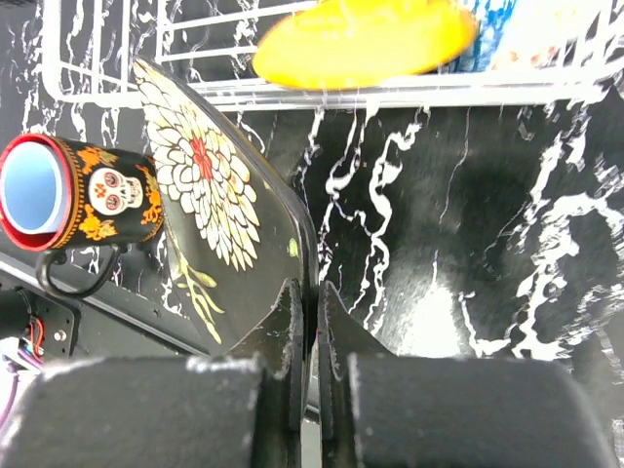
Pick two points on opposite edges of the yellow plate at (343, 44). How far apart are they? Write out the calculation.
True size: about 13.1 cm
Edge pixels: (259, 44), (468, 44)
Size in the image = 468 - 259 = 209 px
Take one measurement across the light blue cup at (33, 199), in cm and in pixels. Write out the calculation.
True size: about 8.1 cm
Edge pixels: (28, 141), (37, 233)
Size in the image = sqrt((37 - 28)^2 + (233 - 141)^2) = 92 px
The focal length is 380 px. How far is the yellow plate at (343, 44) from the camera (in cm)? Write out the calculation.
Depth = focal length * true size / size in the image = 380 * 13.1 / 209 = 23.8 cm
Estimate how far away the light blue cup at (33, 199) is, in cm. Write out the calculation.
Depth = focal length * true size / size in the image = 380 * 8.1 / 92 = 33.5 cm
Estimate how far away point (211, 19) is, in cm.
38.6
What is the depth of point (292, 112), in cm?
35.5
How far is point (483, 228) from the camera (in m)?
0.299
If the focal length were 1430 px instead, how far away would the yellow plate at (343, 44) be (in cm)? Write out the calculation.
Depth = focal length * true size / size in the image = 1430 * 13.1 / 209 = 89.6 cm
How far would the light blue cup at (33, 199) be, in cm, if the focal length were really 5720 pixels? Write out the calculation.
Depth = focal length * true size / size in the image = 5720 * 8.1 / 92 = 503.6 cm
